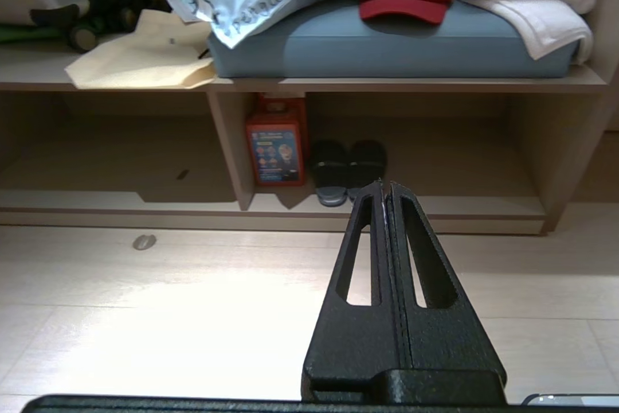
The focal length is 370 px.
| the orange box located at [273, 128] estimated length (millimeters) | 200 |
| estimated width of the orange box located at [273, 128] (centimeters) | 14 |
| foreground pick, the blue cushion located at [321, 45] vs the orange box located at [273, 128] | blue cushion |
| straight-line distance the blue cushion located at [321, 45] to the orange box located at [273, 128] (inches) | 11 |
